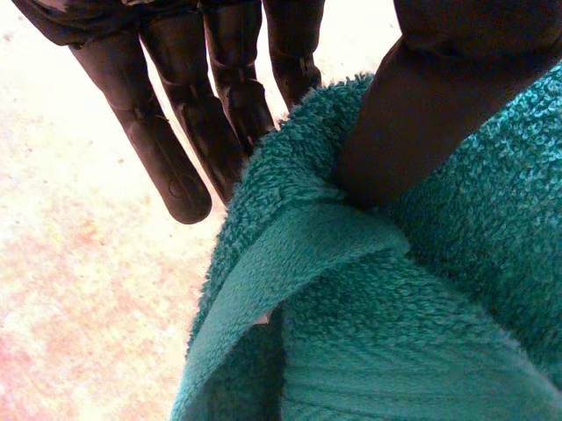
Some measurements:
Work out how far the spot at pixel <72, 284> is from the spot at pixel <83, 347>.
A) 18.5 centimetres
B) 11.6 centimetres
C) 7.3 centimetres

B) 11.6 centimetres

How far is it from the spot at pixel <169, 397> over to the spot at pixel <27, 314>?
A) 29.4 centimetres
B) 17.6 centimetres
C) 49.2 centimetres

A) 29.4 centimetres

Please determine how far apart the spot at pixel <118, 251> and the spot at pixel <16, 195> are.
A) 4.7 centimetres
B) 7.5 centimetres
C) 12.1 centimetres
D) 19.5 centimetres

D) 19.5 centimetres

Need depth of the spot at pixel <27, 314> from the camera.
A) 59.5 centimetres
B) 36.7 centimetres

A) 59.5 centimetres

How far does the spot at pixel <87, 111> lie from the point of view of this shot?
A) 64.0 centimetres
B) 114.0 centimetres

A) 64.0 centimetres

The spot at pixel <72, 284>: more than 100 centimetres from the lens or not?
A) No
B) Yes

A) No

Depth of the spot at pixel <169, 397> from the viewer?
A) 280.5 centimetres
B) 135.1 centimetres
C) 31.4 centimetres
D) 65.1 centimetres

D) 65.1 centimetres

